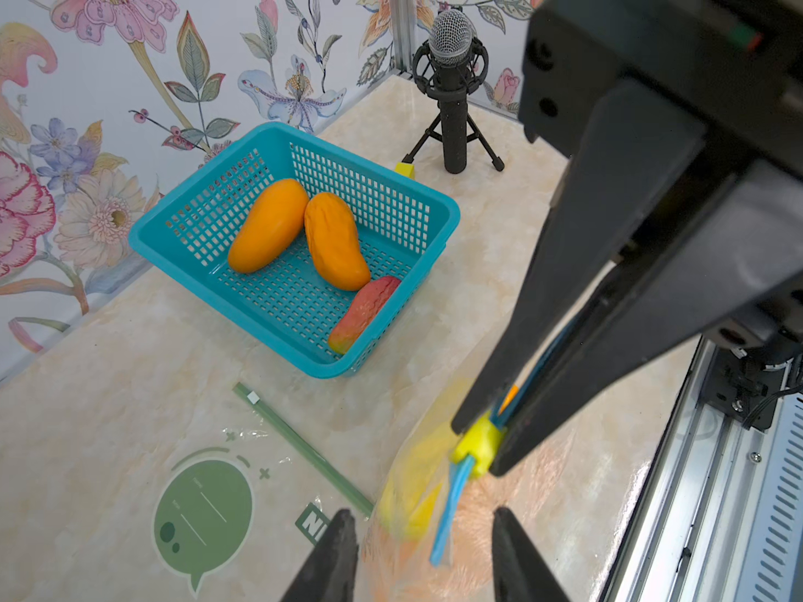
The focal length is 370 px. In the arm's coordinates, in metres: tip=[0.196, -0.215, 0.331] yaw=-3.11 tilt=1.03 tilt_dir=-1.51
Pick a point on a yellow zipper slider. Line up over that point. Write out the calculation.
Yellow zipper slider: at (477, 447)
Where the gripper would land: (440, 557)
Gap right in the image: about 0.014 m
Gap up in the image: about 0.018 m
Image right, in the arm's axes = (cos(yaw), sin(yaw)) = (cos(-3.11), sin(-3.11)) = (-1.000, -0.032)
Image up, in the arm's axes = (-sin(yaw), cos(yaw)) = (0.032, -1.000)
Move = gap right * image right + gap up * image up = 0.014 * (-1.000, -0.032) + 0.018 * (0.032, -1.000) = (-0.013, -0.018) m
Goal = tip + move = (0.196, -0.215) + (-0.013, -0.018) = (0.183, -0.233) m
Distance to move = sqrt((-0.013)^2 + (-0.018)^2) = 0.022 m
Already lined up (within 0.02 m)? 0.022 >= 0.02, so no
